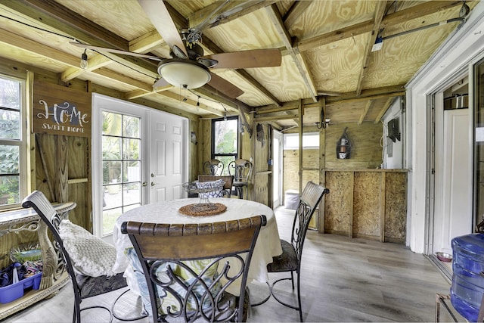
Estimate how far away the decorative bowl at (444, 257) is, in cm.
219.4
